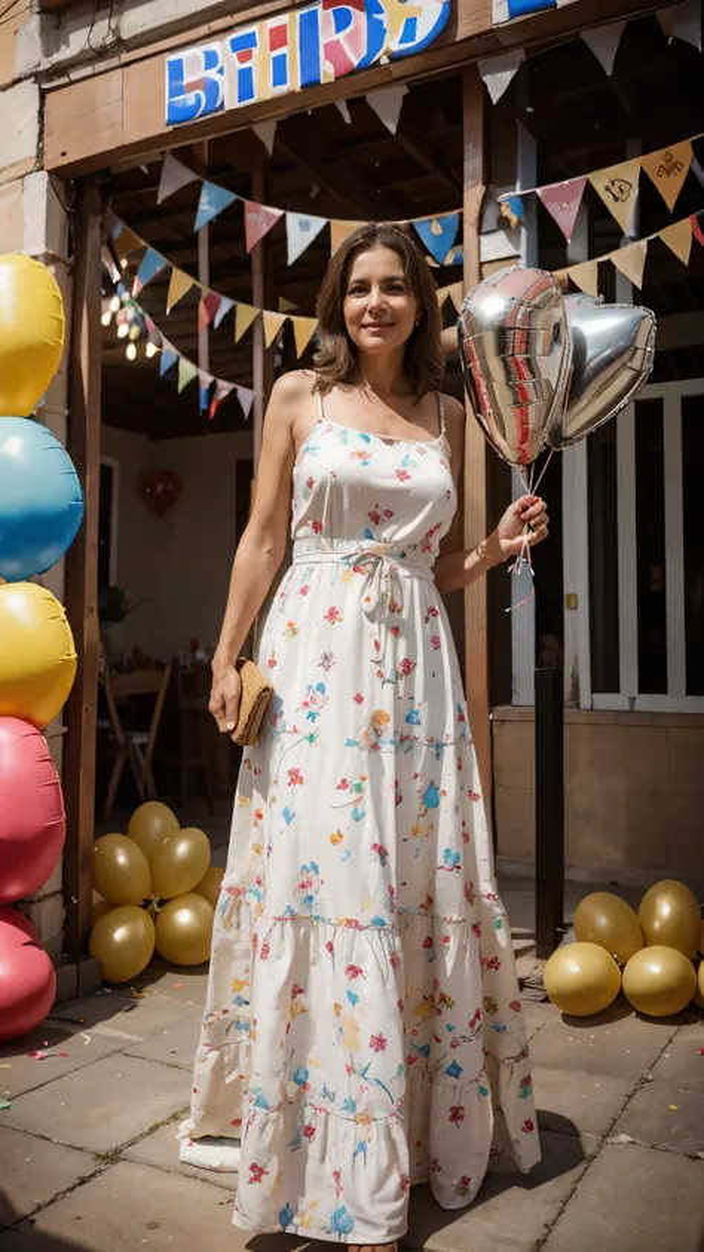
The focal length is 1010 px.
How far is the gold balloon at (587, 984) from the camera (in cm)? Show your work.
Opposite edges: (543, 979), (621, 979)
Physical size ≈ 23.6 cm
Size in the image = 621 − 543 = 78 px
Distance from the camera = focal length × physical size / size in the image = 1010 × 23.6 / 78 = 305.6 cm
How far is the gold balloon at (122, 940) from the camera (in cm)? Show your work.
Opposite edges: (122, 906), (122, 984)
Physical size ≈ 27.2 cm
Size in the image = 984 − 906 = 78 px
Distance from the camera = focal length × physical size / size in the image = 1010 × 27.2 / 78 = 352.2 cm
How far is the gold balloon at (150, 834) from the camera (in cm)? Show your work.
Opposite edges: (169, 807), (135, 843)
Physical size ≈ 19.2 cm
Size in the image = √((169 − 135)² + (843 − 807)²) = 50 px
Distance from the camera = focal length × physical size / size in the image = 1010 × 19.2 / 50 = 387.8 cm
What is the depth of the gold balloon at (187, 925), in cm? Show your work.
Opposite edges: (185, 894), (185, 968)
Physical size ≈ 26.4 cm
Size in the image = 968 − 894 = 74 px
Distance from the camera = focal length × physical size / size in the image = 1010 × 26.4 / 74 = 360.3 cm
